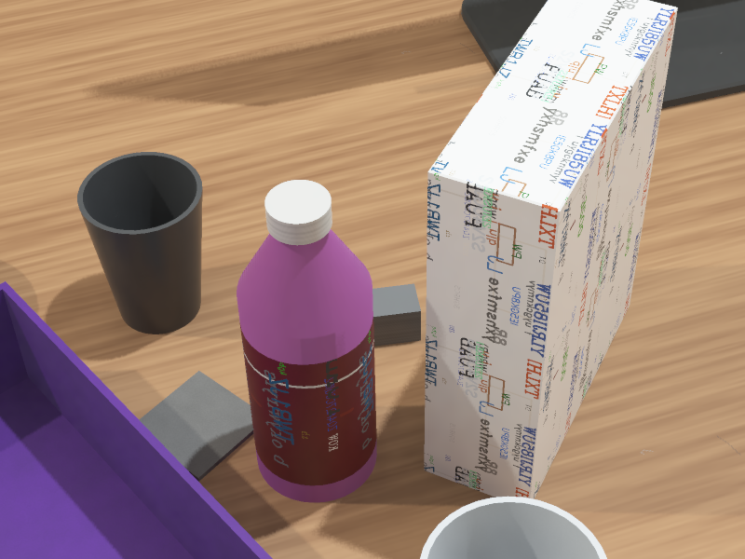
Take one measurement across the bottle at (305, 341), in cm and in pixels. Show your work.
Real size: about 6.3 cm
Edge pixels: (242, 344), (373, 338)
Apparent size = sqrt((373 - 242)^2 + (344 - 338)^2) = 131 px
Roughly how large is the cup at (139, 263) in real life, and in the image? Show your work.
Real size: about 10.5 cm
Edge pixels: (139, 152), (139, 331)
Apparent size = 331 - 152 = 179 px
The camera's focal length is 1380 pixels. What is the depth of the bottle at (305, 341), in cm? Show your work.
Depth = focal length * real size / apparent size = 1380 * 6.3 / 131 = 66.4 cm
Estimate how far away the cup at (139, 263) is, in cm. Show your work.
Depth = focal length * real size / apparent size = 1380 * 10.5 / 179 = 80.9 cm
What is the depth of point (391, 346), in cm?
80.8
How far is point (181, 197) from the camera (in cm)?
80.5
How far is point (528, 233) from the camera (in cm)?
59.2
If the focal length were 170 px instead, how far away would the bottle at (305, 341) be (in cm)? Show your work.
Depth = focal length * real size / apparent size = 170 * 6.3 / 131 = 8.2 cm
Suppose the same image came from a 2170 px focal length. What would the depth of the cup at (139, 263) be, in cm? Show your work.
Depth = focal length * real size / apparent size = 2170 * 10.5 / 179 = 127.3 cm
